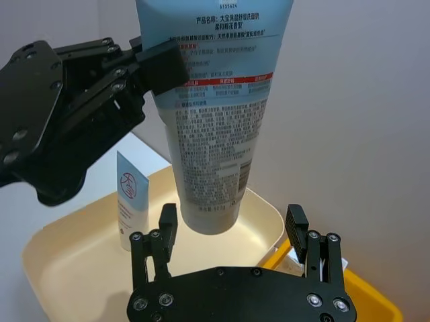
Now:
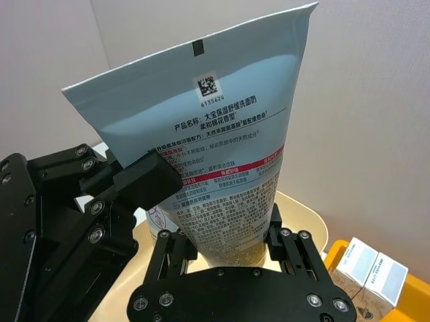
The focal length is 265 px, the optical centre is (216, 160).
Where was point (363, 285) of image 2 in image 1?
hidden
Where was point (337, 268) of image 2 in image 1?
[290, 255]
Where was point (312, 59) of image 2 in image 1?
[295, 63]
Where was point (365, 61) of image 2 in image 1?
[339, 71]
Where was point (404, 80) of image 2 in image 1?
[367, 92]
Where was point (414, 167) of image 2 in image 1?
[366, 170]
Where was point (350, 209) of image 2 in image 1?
[308, 207]
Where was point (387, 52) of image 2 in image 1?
[357, 66]
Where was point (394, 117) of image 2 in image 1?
[356, 124]
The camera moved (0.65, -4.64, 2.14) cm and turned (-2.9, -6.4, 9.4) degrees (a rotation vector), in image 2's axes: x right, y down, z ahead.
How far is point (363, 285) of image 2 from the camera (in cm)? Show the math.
In image 1: hidden, so can't triangulate
Estimated depth ≈ 31.9 cm
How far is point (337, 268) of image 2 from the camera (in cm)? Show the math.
In image 1: (290, 255)
Lens distortion: small
With the camera's turn undone = (290, 255) rotated by (2.9, 6.4, -9.4) degrees = (336, 228)
Disparity in y = 228 − 268 = -40 px
Pixels from centre = 228 − 160 = 68 px
Depth = (focal length × move down − pixels from centre × move ahead) / disparity = (265 × (-4.64) − 68 × 2.14) / (-40) = (-1229.6 − 145.52) / (-40) = -1375.12 / (-40) = 34.4 cm
